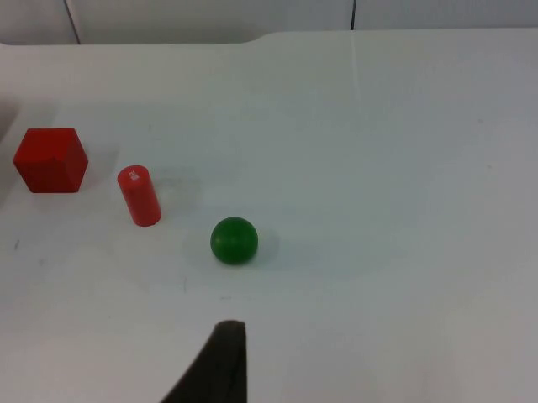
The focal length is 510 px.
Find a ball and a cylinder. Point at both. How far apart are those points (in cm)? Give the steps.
Ball: at (234, 240), depth ≈ 45.5 cm
Cylinder: at (140, 196), depth ≈ 47.7 cm
Difference across the image ≈ 9.7 cm
Depth difference = 47.7 - 45.5 = 2.2 cm
Straight-line distance = sqrt(difference across the image^2 + depth difference^2) = sqrt(9.7^2 + 2.2^2) = 9.9 cm
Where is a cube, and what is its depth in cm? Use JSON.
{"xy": [50, 160], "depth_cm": 50.8}
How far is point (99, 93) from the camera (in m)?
0.657
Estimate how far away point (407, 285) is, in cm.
45.6
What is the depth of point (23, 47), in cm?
73.4
